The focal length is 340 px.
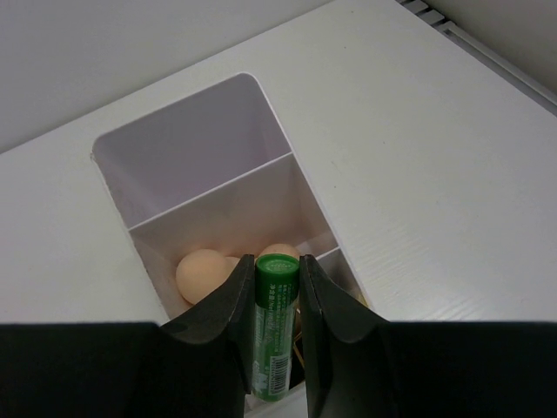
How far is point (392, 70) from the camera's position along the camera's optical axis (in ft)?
1.18

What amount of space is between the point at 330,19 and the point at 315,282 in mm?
402

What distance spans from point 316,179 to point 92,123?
0.871ft

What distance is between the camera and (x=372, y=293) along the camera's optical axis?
0.822ft

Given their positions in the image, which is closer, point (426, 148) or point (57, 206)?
point (426, 148)

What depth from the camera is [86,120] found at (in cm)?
38.5

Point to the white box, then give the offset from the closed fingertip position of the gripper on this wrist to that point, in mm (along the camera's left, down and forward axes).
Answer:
(187,152), offset (56, -58, 56)

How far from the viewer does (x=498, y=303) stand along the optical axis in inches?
9.29

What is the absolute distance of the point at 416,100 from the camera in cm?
33.5

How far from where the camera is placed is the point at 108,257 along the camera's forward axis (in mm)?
295

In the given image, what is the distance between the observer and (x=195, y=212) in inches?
7.24

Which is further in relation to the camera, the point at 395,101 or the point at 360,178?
the point at 395,101

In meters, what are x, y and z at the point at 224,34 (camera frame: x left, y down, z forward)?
(0.072, -0.211, 0.402)

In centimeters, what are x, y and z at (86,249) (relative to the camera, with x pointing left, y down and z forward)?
(17.6, 3.2, 30.2)

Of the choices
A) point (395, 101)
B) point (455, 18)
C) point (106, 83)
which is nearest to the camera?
point (395, 101)

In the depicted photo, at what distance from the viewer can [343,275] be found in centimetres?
18.5

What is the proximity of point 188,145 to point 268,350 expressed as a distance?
0.13m

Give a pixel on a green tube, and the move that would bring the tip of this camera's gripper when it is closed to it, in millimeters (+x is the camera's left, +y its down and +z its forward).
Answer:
(276, 323), offset (0, 20, -20)

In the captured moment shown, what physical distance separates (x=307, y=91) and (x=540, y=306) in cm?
27.7
